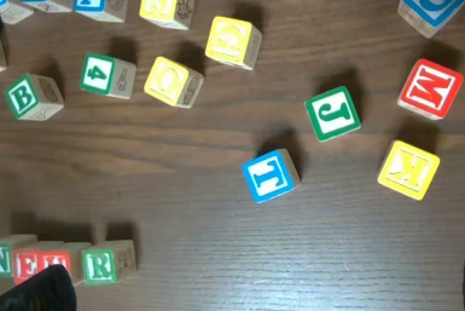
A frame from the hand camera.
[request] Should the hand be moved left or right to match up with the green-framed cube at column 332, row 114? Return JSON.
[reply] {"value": "right"}
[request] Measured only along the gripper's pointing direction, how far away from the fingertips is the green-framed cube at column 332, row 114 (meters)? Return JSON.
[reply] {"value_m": 0.176}
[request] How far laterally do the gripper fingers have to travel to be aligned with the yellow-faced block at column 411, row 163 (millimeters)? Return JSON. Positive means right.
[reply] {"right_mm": 97}
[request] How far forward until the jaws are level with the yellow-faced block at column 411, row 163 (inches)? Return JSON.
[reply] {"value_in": 5.9}
